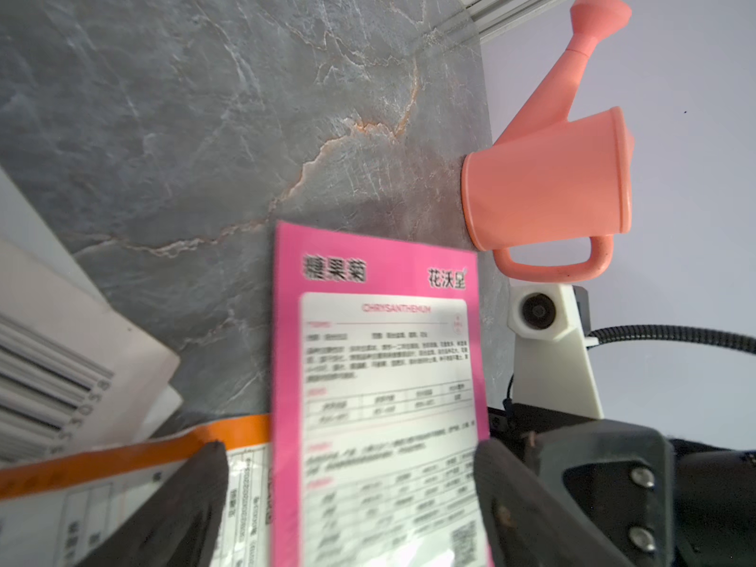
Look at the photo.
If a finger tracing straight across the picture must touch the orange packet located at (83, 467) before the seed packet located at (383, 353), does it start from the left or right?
Left
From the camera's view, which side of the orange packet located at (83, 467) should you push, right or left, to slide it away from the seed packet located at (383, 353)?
Right
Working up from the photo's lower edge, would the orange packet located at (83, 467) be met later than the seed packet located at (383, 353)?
No
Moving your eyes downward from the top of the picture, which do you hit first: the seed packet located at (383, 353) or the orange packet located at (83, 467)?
The seed packet
